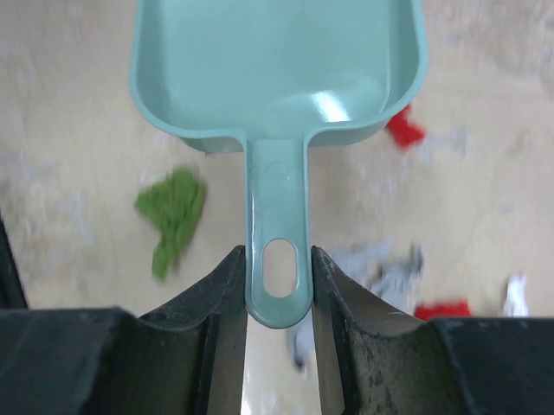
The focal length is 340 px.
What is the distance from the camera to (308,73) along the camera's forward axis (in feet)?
0.581

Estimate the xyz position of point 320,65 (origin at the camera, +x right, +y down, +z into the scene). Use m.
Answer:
(0.019, -0.077, 0.177)

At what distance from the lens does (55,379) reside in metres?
0.030

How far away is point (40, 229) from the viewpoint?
336mm

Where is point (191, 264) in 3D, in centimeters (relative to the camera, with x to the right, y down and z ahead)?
(-8.9, 5.0, 33.0)

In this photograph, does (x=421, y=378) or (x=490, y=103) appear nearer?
(x=421, y=378)

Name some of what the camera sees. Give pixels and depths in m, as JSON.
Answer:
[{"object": "dustpan", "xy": [277, 69], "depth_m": 0.178}]

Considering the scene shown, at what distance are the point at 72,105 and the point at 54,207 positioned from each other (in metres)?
0.109

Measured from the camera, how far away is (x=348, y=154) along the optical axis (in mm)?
343

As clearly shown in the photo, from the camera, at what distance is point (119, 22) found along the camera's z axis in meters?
0.362

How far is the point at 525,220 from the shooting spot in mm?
334

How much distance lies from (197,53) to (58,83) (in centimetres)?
26.3

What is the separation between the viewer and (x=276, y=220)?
5.66 inches

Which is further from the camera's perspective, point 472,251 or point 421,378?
point 472,251

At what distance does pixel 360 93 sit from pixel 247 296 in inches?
5.11

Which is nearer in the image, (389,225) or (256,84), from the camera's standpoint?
(256,84)

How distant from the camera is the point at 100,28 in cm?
36.2

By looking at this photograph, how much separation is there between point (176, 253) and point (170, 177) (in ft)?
0.240
